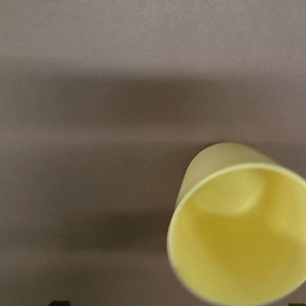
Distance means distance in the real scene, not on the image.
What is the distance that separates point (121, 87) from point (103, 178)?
6.1cm

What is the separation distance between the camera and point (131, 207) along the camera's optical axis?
254 millimetres

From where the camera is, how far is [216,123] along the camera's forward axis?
23.6 centimetres

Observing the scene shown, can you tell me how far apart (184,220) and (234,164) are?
0.069 m

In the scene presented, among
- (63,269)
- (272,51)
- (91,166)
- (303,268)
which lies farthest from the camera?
(63,269)

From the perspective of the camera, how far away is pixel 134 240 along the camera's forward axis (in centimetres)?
26.1

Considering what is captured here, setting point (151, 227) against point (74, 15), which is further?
point (151, 227)

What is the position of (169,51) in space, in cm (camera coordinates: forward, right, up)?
(22.5, 1.1, 6.1)

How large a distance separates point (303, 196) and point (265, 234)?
52 mm

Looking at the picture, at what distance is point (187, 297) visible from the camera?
27.3 cm

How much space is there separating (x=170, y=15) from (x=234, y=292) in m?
0.162

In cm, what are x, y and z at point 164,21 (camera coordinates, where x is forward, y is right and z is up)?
(22.1, 0.7, 7.8)

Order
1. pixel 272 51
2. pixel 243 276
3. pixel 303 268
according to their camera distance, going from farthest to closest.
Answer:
pixel 272 51 > pixel 243 276 > pixel 303 268

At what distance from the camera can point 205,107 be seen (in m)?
0.233

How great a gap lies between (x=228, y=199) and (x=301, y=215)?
0.067m

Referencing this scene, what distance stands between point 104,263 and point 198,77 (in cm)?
14.7

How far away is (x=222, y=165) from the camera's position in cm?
17.0

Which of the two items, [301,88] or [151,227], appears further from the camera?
[151,227]

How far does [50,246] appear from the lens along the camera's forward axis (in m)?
0.265

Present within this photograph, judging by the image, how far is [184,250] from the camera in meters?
0.199

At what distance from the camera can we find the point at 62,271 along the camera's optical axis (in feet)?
0.887

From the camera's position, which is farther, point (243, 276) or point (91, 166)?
point (91, 166)

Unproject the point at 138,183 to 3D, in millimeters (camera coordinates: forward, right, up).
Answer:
(249, -9, -21)
